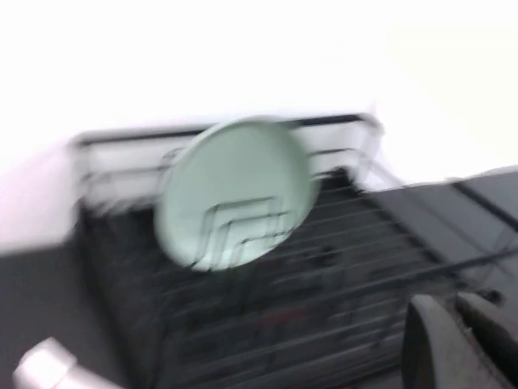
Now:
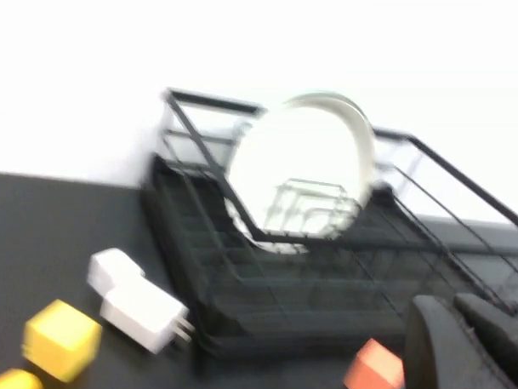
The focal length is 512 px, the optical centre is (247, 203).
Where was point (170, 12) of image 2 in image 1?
[53, 54]
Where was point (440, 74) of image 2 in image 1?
[376, 47]
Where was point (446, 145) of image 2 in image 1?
[396, 116]
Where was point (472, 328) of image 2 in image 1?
on the gripper
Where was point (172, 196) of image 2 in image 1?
[106, 247]
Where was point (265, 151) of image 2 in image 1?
[195, 186]
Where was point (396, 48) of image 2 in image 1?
[323, 31]
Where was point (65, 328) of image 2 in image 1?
out of view
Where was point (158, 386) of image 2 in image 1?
out of view
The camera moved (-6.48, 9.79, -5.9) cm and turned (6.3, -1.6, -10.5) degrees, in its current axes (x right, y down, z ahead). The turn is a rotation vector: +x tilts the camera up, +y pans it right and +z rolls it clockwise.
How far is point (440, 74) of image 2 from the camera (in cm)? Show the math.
In image 1: (376, 47)
Lens distortion: small
Without the rotation = (376, 47) rotated by (-6.3, 1.6, 10.5) degrees = (409, 132)
Shift in y = 132 − 74 = 58 px
Pixels from centre = 132 − 203 = -71 px
Depth = (focal length × move down − pixels from centre × move ahead) ÷ shift = (512 × 9.79 − (-71) × (-5.9)) ÷ 58 = (5012.48 − 418.9) ÷ 58 = 4593.58 ÷ 58 = 79.2 cm
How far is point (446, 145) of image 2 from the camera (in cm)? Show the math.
In image 1: (396, 116)
Lens distortion: small
Without the rotation = (396, 116) rotated by (-6.3, 1.6, 10.5) degrees = (418, 202)
Shift in y = 202 − 145 = 57 px
Pixels from centre = 202 − 203 = -1 px
Depth = (focal length × move down − pixels from centre × move ahead) ÷ shift = (512 × 9.79 − (-1) × (-5.9)) ÷ 57 = (5012.48 − 5.9) ÷ 57 = 5006.58 ÷ 57 = 87.8 cm
